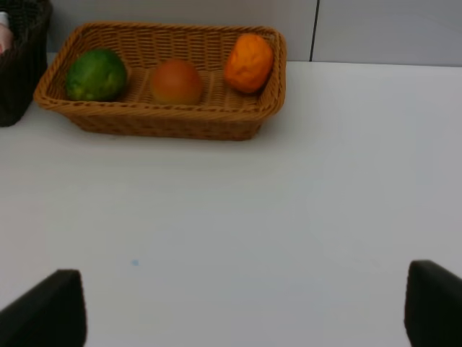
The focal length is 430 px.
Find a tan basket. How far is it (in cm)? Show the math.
Location: (167, 123)
Edges: (42, 76), (285, 84)
Size in pixels = sqrt((285 - 42)^2 + (84 - 76)^2) = 243 px
Physical size: about 30.1 cm
Depth = focal length * physical size / size in pixels = 430 * 30.1 / 243 = 53.3 cm
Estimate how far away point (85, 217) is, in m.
0.478
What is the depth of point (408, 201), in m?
0.485
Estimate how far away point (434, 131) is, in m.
0.567
